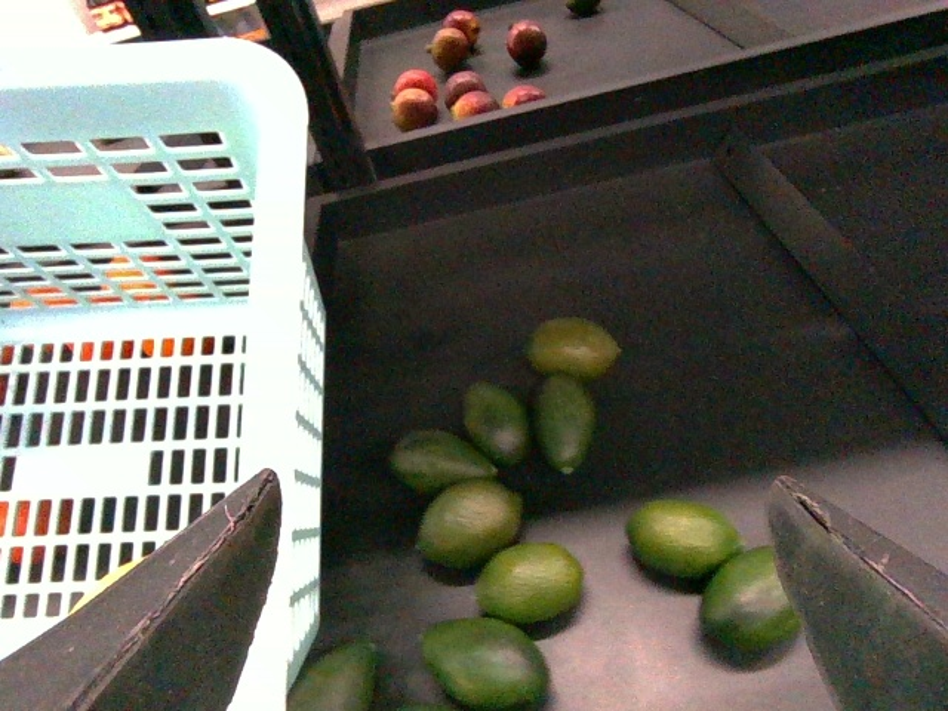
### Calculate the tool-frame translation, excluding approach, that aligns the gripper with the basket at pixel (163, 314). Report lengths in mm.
223 mm left, 104 mm down.

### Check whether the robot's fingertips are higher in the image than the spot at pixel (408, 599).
Yes.

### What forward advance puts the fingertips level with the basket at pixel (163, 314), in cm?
~28.9 cm.

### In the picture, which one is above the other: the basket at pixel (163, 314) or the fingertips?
The basket at pixel (163, 314).

